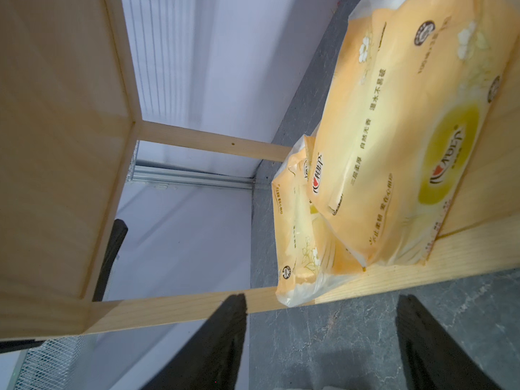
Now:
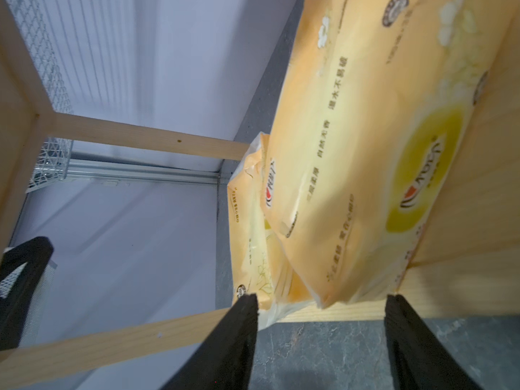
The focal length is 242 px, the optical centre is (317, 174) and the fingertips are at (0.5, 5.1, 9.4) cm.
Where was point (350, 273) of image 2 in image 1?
[389, 235]
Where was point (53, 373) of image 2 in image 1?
[146, 322]
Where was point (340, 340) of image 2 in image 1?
[375, 317]
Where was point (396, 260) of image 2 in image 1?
[427, 229]
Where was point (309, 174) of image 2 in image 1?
[353, 162]
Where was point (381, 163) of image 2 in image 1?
[414, 147]
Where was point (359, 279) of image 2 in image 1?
[396, 240]
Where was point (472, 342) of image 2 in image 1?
[497, 303]
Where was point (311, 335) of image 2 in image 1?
[348, 316]
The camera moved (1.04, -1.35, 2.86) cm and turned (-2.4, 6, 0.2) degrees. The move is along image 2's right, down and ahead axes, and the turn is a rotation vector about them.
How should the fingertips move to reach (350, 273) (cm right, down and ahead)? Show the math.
Match in image 1: (389, 235)
Lens distortion: small
Without the rotation = (389, 235) rotated by (2.4, -6, -0.2) degrees = (362, 223)
Disparity in y = 223 - 273 = -50 px
Pixels from centre = 223 - 174 = 49 px
Depth = (focal length * move down - pixels from centre * move ahead) / disparity = (242 * (-1.35) - 49 * 2.86) / (-50) = (-326.7 - 140.14) / (-50) = -466.84 / (-50) = 9.3 cm
Right of the camera ≈ 1.3 cm
Down from the camera ≈ 3.6 cm
From the fingertips = (right, down, depth) - fingertips = (1.3, 3.6, 9.3) - (0.5, 5.1, 9.4) = (0.8, -1.5, -0.1) cm
Would the fingertips close on that exact spot? maybe
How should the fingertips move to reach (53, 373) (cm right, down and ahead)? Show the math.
Match in image 1: (146, 322)
Lens distortion: small
Without the rotation = (146, 322) rotated by (2.4, -6, -0.2) degrees = (111, 321)
Disparity in x = 111 - 53 = 58 px
Pixels from centre = 111 - 317 = -206 px
Depth = (focal length * move right - pixels from centre * move ahead) / disparity = (242 * 1.04 - (-206) * 2.86) / 58 = (251.68 - (-589.16)) / 58 = 840.84 / 58 = 14.5 cm
Right of the camera ≈ -15.8 cm
Down from the camera ≈ 11.1 cm
From the fingertips = (right, down, depth) - fingertips = (-15.8, 11.1, 14.5) - (0.5, 5.1, 9.4) = (-16.3, 6.0, 5.1) cm
Would the fingertips close on that exact spot? no
